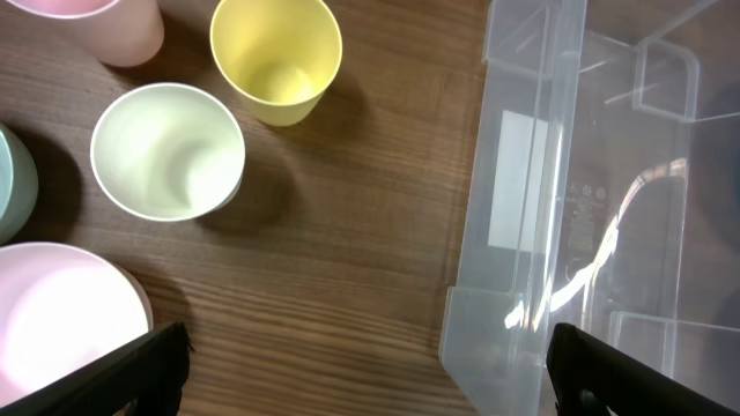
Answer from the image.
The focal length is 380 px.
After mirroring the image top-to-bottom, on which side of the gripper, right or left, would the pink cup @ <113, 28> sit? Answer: left
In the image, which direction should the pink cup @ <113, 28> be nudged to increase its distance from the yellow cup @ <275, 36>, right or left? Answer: left
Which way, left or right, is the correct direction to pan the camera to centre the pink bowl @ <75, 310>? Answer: left
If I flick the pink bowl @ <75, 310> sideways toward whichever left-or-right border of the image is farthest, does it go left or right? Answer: right
